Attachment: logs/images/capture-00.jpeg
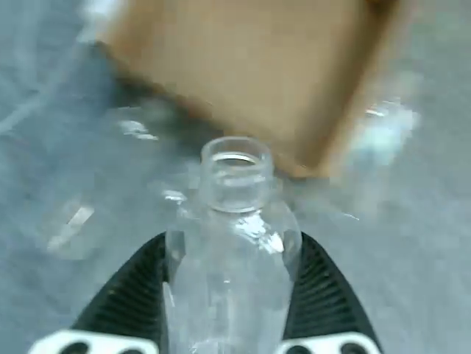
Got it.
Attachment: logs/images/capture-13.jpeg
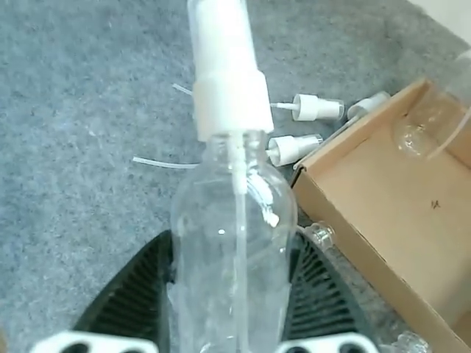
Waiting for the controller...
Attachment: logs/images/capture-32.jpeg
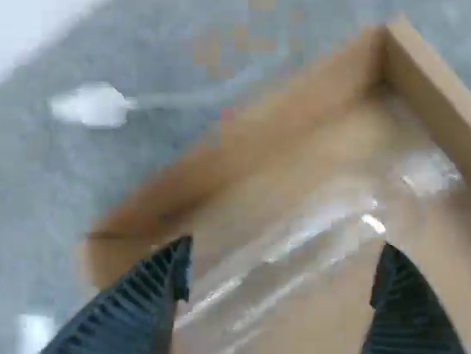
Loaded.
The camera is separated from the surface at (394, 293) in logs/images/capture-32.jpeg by 10 cm.
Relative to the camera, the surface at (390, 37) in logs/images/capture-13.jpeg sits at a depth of 37 cm.
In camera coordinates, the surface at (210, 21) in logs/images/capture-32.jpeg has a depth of 23 cm.
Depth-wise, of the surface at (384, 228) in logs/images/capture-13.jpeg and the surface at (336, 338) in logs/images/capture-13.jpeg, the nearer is the surface at (336, 338) in logs/images/capture-13.jpeg.
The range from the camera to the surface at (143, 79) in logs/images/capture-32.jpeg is 24 cm.
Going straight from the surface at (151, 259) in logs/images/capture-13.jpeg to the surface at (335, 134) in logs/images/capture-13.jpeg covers 20 cm.
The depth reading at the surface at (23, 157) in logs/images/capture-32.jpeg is 26 cm.
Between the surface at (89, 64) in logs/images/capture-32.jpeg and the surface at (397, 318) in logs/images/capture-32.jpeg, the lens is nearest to the surface at (397, 318) in logs/images/capture-32.jpeg.
